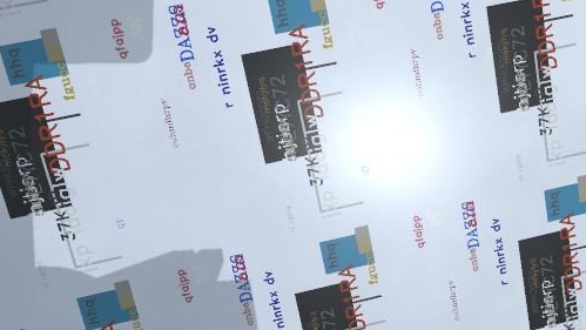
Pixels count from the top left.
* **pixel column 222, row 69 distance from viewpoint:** 19.7 centimeters
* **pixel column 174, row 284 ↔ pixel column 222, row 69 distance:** 8.9 centimeters
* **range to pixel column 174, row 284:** 20.7 centimeters
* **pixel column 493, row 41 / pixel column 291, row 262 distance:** 12.3 centimeters
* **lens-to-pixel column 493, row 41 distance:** 20.1 centimeters
